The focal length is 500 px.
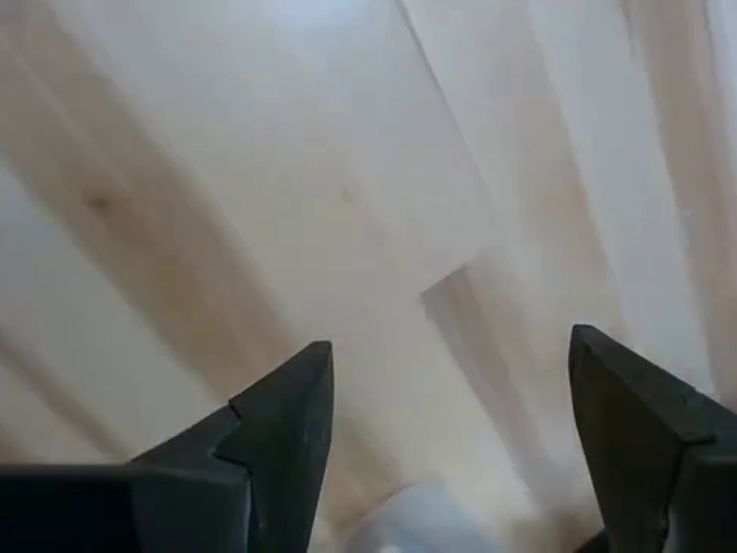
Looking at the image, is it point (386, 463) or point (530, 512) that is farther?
point (530, 512)

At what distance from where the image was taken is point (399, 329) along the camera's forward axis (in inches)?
8.20

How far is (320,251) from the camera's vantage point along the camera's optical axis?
0.186 meters

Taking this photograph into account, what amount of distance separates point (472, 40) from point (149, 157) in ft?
0.385

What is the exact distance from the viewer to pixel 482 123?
0.189 meters

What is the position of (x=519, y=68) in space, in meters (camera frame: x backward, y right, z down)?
(-0.186, 0.057, -0.079)

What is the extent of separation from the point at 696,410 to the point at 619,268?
188 mm

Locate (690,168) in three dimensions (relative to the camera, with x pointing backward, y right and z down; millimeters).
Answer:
(-229, 152, -51)

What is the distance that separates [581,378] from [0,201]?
16.5cm

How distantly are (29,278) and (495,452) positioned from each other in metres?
0.214

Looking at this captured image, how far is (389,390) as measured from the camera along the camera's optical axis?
0.713ft

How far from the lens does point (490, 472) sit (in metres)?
0.255

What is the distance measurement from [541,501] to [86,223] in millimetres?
263

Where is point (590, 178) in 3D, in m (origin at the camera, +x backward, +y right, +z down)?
(-0.213, 0.096, -0.042)

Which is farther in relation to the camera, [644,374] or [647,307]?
[647,307]

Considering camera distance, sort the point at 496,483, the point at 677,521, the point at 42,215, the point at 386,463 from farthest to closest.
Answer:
the point at 496,483
the point at 386,463
the point at 42,215
the point at 677,521

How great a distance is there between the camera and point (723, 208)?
9.65 inches

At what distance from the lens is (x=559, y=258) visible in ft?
0.730

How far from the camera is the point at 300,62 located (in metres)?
0.162

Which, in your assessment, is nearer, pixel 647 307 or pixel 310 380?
pixel 310 380

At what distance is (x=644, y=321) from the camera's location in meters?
0.254

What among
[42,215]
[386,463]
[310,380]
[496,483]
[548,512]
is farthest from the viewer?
[548,512]
